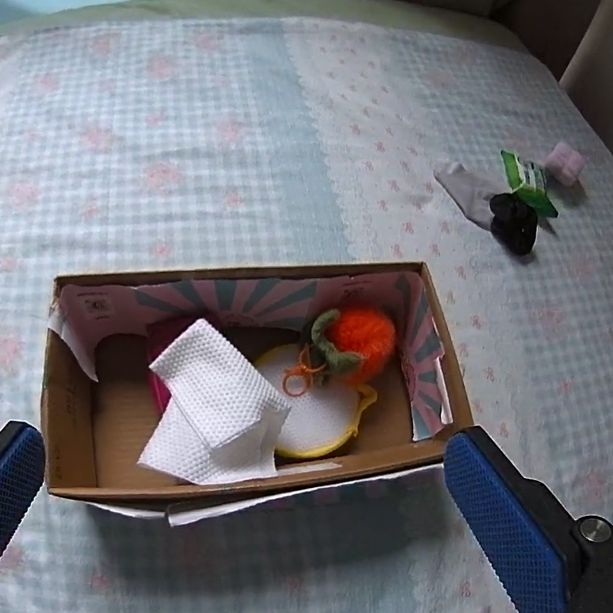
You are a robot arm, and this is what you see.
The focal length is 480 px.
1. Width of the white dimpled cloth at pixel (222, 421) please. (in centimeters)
About 9.2 cm
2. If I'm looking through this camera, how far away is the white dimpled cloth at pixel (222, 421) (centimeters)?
About 33.0 cm
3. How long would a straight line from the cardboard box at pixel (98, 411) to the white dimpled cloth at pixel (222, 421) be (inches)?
About 5.6 in
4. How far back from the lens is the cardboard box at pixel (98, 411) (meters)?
About 0.409 m
